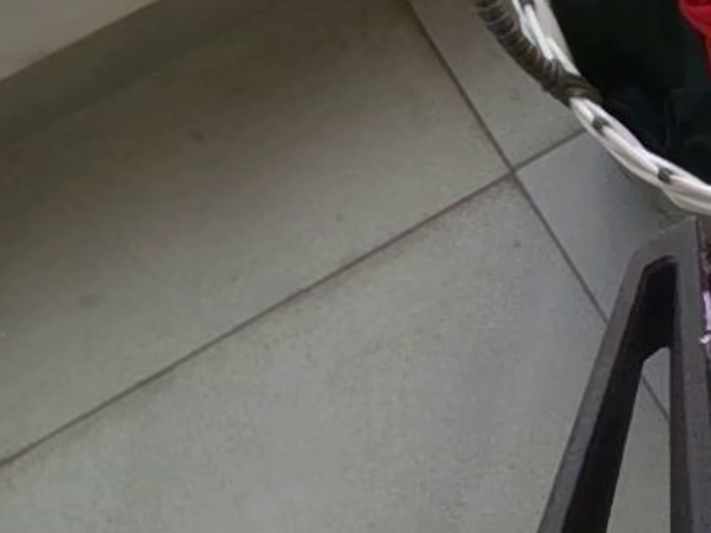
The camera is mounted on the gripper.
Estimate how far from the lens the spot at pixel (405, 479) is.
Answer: 84.7 centimetres
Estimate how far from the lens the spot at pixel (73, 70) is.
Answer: 95.7 centimetres
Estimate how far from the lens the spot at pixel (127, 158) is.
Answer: 97.3 centimetres
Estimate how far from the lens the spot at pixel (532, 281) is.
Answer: 87.0 centimetres
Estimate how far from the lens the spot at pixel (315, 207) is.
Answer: 92.8 centimetres
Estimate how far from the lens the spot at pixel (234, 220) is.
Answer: 93.9 centimetres
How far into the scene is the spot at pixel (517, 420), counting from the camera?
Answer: 84.1 centimetres
